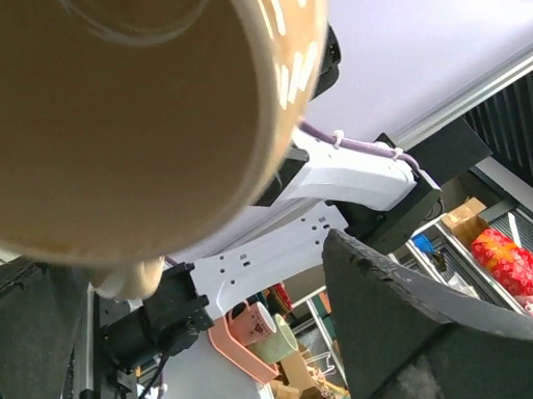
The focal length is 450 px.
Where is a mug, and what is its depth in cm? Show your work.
Location: (251, 326)
Opposite edges: (233, 335), (269, 314)
Apparent size = sqrt((269 - 233)**2 + (335 - 314)**2) = 42 px
Actual size ~ 8.3 cm
Distance from the camera = focal length * actual size / apparent size = 450 * 8.3 / 42 = 88.9 cm
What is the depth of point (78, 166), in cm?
10.5
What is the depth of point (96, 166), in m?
0.105
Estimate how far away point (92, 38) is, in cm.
12.0
